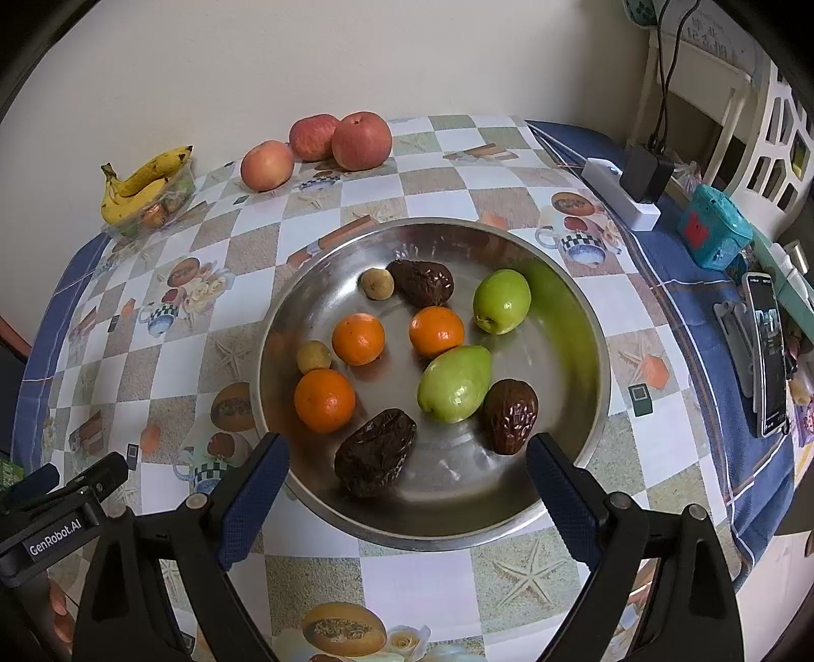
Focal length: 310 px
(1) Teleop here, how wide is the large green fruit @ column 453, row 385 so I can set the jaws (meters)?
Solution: approx. 0.037 m
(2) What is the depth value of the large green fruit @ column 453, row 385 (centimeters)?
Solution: approx. 16.8 cm
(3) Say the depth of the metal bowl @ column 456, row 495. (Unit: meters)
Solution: approx. 0.167 m
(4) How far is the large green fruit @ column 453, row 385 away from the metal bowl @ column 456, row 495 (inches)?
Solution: approx. 2.6 in
